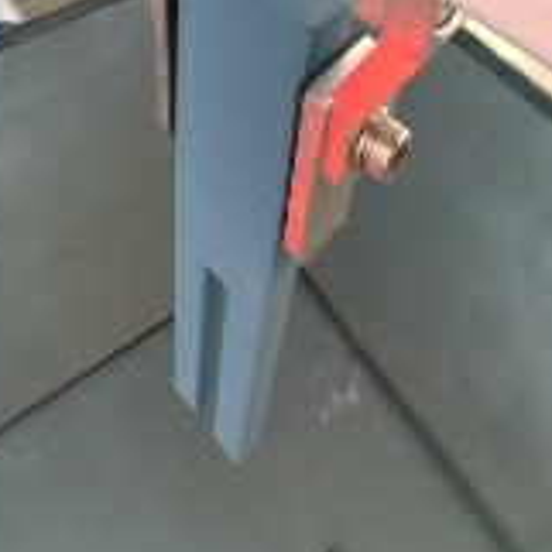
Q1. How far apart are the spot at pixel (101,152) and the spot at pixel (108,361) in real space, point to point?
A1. 5.4 inches

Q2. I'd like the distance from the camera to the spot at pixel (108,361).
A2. 18.1 inches

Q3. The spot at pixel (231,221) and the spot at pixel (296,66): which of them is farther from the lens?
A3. the spot at pixel (231,221)

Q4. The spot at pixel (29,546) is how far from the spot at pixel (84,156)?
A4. 9.2 inches

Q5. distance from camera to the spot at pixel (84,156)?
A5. 17.0 inches

